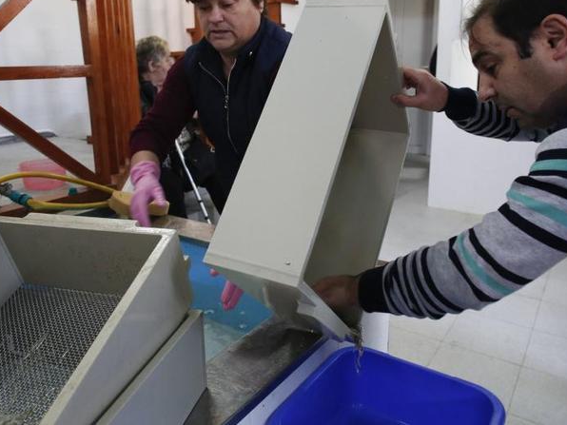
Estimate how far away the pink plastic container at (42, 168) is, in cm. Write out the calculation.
Edges: (18, 170), (66, 170)
Actual size ≈ 27.3 cm
Size in the image = 66 - 18 = 48 px
Focal length ≈ 470 px
Distance = focal length * actual size / size in the image = 470 * 27.3 / 48 = 267.3 cm
